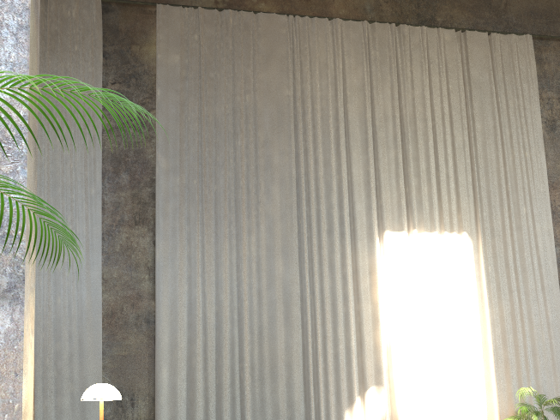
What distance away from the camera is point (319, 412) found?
12.8 m

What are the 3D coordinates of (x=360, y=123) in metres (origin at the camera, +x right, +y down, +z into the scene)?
(1.53, -1.62, 14.57)

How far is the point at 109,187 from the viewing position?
13312mm

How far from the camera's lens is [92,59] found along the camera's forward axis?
1373 cm

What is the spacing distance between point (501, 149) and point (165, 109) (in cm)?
658

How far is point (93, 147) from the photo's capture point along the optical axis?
13297mm

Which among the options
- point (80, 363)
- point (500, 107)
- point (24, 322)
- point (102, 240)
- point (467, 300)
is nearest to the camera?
point (24, 322)

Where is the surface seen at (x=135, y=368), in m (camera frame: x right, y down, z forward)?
(-2.43, 2.66, 12.52)

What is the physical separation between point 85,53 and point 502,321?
9.07 meters

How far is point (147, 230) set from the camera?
13237 mm

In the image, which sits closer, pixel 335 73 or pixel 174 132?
pixel 174 132

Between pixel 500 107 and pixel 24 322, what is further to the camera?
pixel 500 107

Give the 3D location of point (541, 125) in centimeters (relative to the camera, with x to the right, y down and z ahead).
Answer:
(529, -169, 1547)

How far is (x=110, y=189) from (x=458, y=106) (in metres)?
6.95

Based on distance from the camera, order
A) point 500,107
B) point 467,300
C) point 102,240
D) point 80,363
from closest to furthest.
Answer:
point 80,363, point 102,240, point 467,300, point 500,107

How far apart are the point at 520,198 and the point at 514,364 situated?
10.7 ft

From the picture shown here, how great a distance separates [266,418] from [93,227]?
4401mm

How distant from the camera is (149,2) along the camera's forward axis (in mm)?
14486

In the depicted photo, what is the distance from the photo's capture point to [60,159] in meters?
13.1

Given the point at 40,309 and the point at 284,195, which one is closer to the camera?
the point at 40,309

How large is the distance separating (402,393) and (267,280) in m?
3.15

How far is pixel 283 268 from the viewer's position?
13412mm

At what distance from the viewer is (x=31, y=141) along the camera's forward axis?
468 centimetres
